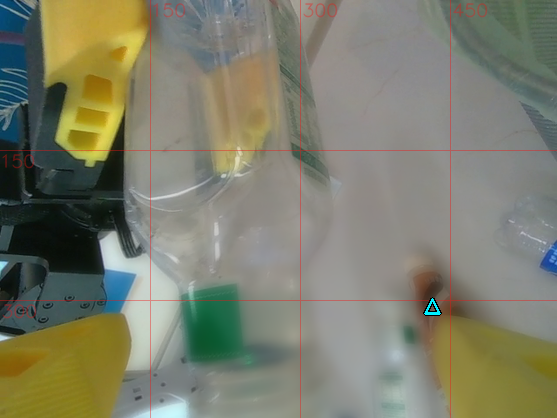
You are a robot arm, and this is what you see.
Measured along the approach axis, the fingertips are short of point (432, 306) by 8.0 in.
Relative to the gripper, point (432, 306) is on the right.
